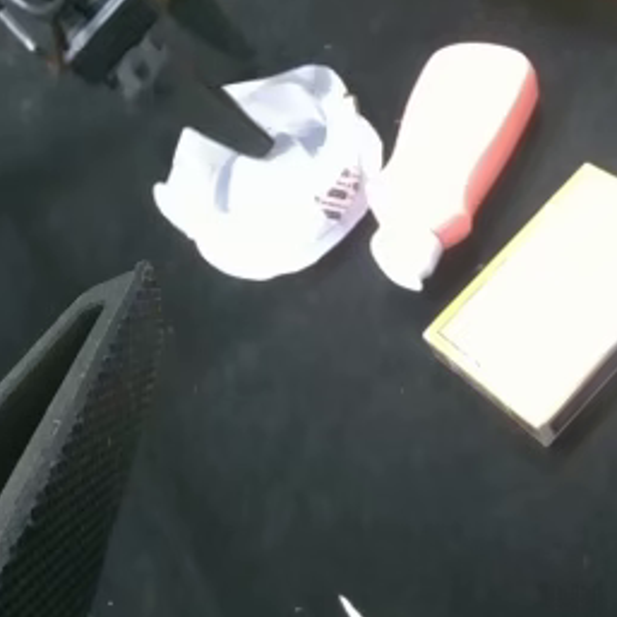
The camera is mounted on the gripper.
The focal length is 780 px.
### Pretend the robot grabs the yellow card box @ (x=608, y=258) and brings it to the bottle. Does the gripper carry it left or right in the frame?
left

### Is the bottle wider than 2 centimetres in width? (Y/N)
Y

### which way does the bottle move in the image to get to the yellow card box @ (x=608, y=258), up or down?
down

